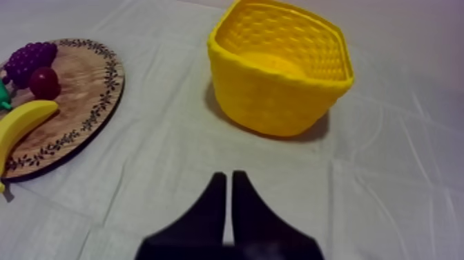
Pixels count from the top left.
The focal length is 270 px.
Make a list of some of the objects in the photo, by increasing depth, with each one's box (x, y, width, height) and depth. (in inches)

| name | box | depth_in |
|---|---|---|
| yellow banana | [0, 100, 58, 76] | 10.4 |
| red plastic fruit | [28, 67, 33, 33] | 11.9 |
| purple grape bunch | [3, 42, 54, 47] | 12.1 |
| round wooden board | [2, 39, 122, 142] | 14.4 |
| yellow basket | [208, 0, 146, 136] | 17.9 |

